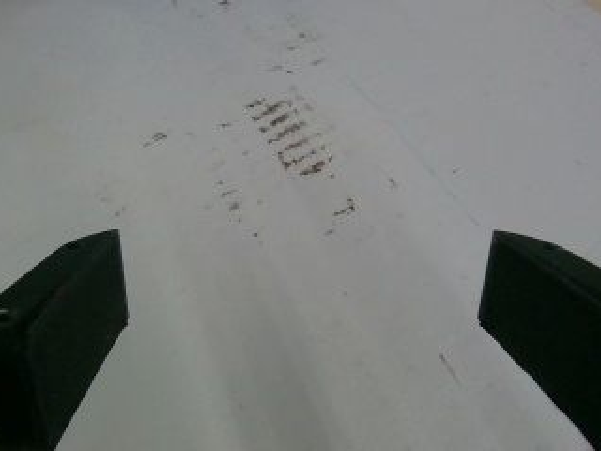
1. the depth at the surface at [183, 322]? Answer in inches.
8.0 in
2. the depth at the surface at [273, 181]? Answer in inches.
9.7 in
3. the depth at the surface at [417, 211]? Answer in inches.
9.5 in
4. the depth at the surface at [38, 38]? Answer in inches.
12.0 in
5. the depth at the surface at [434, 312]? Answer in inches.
8.4 in
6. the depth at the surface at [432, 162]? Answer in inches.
10.2 in
